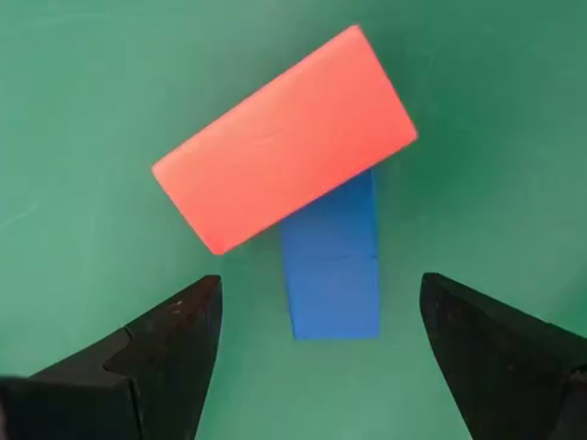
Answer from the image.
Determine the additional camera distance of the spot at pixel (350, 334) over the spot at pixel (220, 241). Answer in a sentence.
Along the optical axis, the spot at pixel (350, 334) is offset behind the spot at pixel (220, 241) by 3.6 cm.

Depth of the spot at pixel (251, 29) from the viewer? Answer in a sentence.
The distance from the camera to the spot at pixel (251, 29) is 10.8 cm.

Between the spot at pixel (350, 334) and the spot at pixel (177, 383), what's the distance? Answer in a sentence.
As the crow flies, the spot at pixel (350, 334) to the spot at pixel (177, 383) is 7.0 cm.

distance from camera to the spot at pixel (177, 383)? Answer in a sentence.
The spot at pixel (177, 383) lies at roughly 7.1 cm from the camera.

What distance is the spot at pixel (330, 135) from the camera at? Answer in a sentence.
The spot at pixel (330, 135) lies at roughly 8.5 cm from the camera.

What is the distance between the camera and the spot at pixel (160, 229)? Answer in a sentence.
The spot at pixel (160, 229) sits 13.1 cm from the camera.

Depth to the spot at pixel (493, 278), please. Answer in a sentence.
The range from the camera to the spot at pixel (493, 278) is 13.0 cm.

